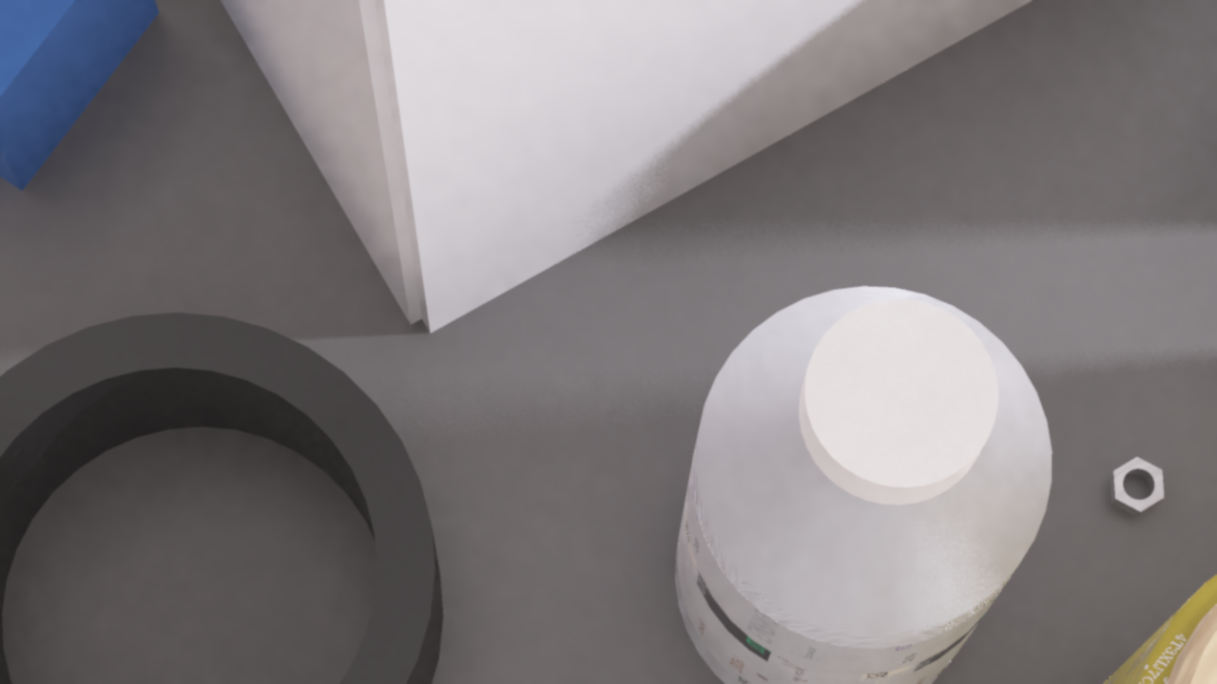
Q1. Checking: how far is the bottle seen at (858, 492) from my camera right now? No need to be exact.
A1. 21 inches

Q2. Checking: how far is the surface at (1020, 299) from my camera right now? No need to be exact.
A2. 27 inches

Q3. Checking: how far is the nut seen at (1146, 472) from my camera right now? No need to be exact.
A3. 26 inches

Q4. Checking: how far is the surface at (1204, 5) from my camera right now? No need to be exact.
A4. 27 inches

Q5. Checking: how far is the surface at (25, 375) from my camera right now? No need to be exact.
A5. 24 inches

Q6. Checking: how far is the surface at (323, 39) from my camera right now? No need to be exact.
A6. 22 inches

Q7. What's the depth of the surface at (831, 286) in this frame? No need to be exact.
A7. 27 inches

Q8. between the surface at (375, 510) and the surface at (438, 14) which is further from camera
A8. the surface at (375, 510)

